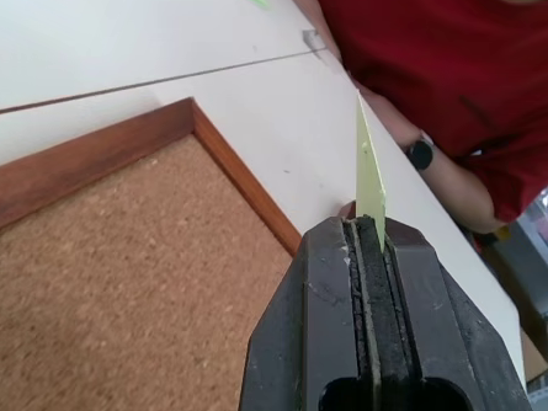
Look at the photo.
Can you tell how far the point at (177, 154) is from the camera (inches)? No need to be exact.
Approx. 9 inches
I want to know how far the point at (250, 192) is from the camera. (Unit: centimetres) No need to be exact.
Approx. 26 centimetres
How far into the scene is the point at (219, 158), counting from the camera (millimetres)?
Approx. 255 millimetres
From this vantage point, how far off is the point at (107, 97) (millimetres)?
Approx. 234 millimetres
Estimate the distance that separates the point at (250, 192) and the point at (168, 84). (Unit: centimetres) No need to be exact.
Approx. 8 centimetres
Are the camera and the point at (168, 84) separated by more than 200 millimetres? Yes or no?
Yes
